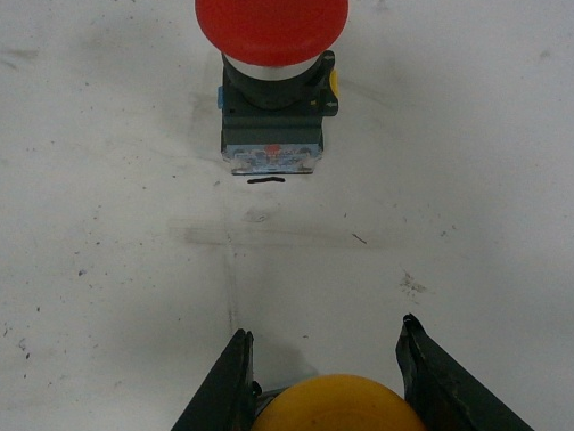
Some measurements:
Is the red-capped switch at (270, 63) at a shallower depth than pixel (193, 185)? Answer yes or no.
yes
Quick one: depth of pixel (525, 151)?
Roughly 18.7 cm.
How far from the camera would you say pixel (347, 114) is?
That's 18.9 cm.
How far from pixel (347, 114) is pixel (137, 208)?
About 9.2 cm apart.
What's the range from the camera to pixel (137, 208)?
It's about 17.1 cm away.
